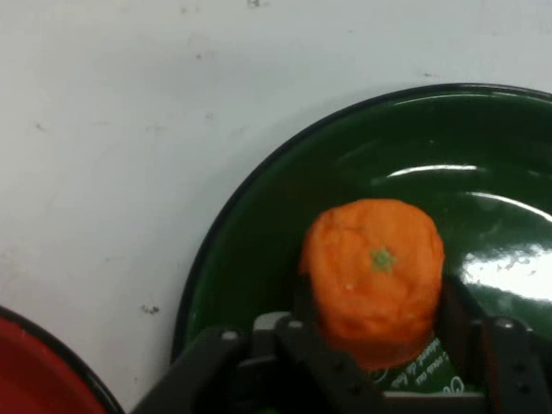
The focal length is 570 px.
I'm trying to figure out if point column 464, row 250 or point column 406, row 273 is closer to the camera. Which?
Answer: point column 406, row 273
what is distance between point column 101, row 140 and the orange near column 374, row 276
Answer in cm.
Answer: roughly 16.9 centimeters
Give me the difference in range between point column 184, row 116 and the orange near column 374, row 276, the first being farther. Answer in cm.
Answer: roughly 11.4 centimeters
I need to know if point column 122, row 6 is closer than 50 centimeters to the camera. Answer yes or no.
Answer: yes
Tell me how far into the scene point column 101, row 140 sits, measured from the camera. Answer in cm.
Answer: roughly 28.1 centimeters
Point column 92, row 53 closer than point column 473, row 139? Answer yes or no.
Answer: no
